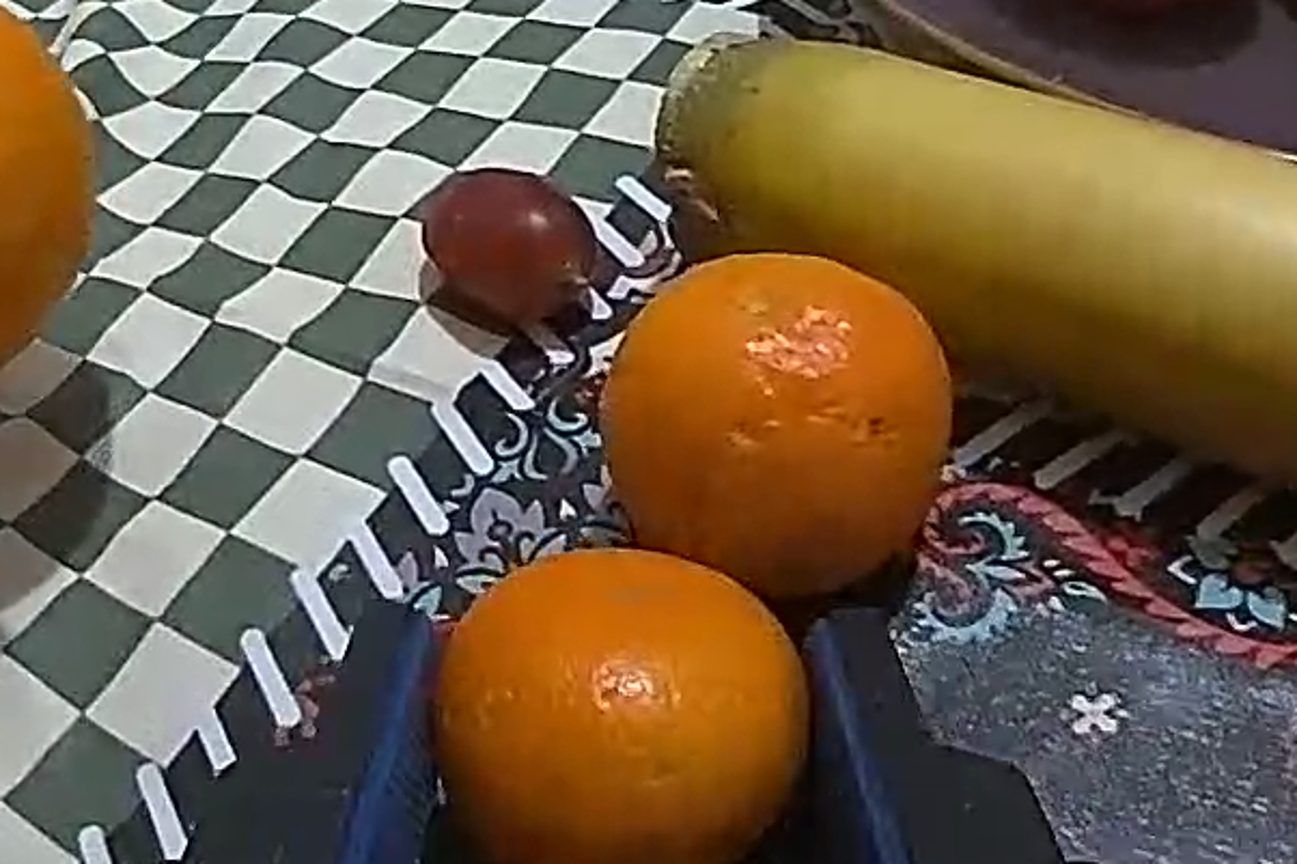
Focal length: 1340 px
> If the dark red date-like fruit near (509, 229) and the small orange mandarin near (619, 722) were towed in a line straight toward the camera, would the small orange mandarin near (619, 722) be in front?
yes
> Sorting the small orange mandarin near (619, 722) and the dark red date-like fruit near (509, 229) by pixel row counted from the top, smallest first, which ends up first in the list: the small orange mandarin near (619, 722) or the dark red date-like fruit near (509, 229)?
the dark red date-like fruit
